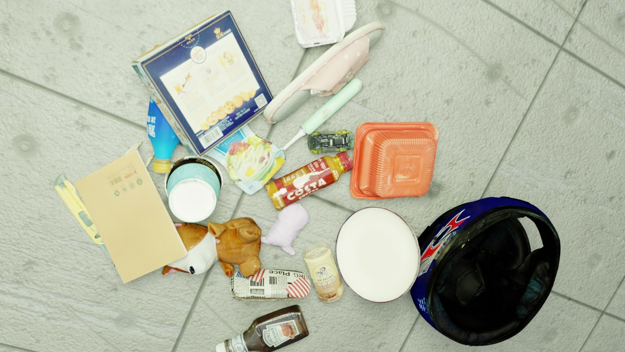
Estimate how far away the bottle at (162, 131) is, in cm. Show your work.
Endpoints: (152, 98), (164, 173)
True size ≈ 13.3 cm
Size in the image = √((164 - 152)² + (173 - 98)²) = 76 px
Focal length ≈ 450 px
Depth = focal length · true size / size in the image = 450 · 13.3 / 76 = 78.8 cm
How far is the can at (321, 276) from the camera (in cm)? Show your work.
Endpoints: (313, 244), (334, 301)
True size ≈ 12.6 cm
Size in the image = √((334 - 313)² + (301 - 244)²) = 61 px
Depth = focal length · true size / size in the image = 450 · 12.6 / 61 = 93.0 cm
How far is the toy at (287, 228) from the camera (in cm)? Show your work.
Endpoints: (296, 202), (277, 246)
True size ≈ 9.6 cm
Size in the image = √((296 - 277)² + (246 - 202)²) = 48 px
Depth = focal length · true size / size in the image = 450 · 9.6 / 48 = 90.0 cm
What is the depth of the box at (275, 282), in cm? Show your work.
Endpoints: (230, 284), (310, 284)
True size ≈ 16.4 cm
Size in the image = 310 - 230 = 80 px
Depth = focal length · true size / size in the image = 450 · 16.4 / 80 = 92.2 cm
